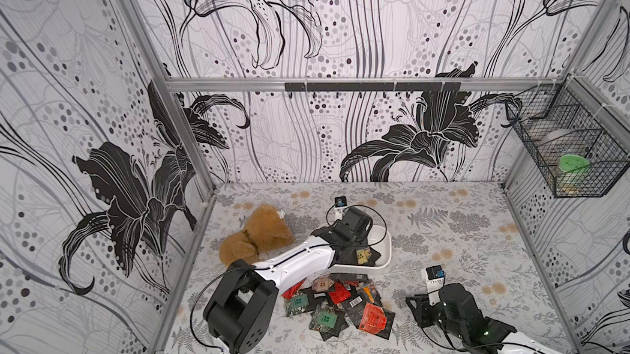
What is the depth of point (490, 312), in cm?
90.8
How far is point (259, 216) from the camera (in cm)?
97.3
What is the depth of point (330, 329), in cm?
86.8
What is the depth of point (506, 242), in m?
1.068
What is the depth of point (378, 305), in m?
0.910
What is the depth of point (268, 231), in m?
0.972
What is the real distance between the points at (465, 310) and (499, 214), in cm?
63.3
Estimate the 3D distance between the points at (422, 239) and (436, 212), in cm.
14.0
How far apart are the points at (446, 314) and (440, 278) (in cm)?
10.2
